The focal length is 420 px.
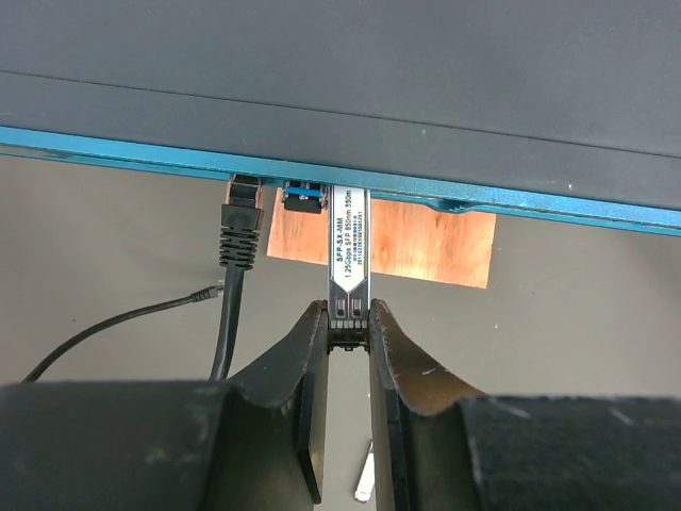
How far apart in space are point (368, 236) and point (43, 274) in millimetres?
402

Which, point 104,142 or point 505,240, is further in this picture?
point 505,240

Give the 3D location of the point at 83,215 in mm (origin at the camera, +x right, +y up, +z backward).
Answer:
(-257, 40, -404)

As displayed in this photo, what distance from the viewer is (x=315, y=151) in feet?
0.401

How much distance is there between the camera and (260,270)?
1.357 ft

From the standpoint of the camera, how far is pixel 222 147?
0.121 meters

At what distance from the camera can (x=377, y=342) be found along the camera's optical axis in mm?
104

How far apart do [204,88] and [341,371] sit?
341mm

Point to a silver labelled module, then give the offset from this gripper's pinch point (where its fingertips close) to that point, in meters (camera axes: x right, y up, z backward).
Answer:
(348, 245), offset (0.000, 0.023, 0.014)

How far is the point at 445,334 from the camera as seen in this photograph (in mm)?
426

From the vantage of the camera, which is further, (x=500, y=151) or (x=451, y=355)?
(x=451, y=355)

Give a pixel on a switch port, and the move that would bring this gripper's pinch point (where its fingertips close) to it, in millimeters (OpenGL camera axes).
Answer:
(317,193), offset (-10, 39, 19)

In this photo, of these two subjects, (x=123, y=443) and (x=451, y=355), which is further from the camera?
(x=451, y=355)

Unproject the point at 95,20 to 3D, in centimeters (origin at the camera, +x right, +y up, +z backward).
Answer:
(-7.3, 6.8, -11.9)

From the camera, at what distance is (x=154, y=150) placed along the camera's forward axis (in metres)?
0.121

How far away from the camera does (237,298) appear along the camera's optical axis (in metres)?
0.151

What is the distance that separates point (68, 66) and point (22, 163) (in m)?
0.369

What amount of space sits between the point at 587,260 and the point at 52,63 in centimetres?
47.3

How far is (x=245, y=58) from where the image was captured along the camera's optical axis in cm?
12.1
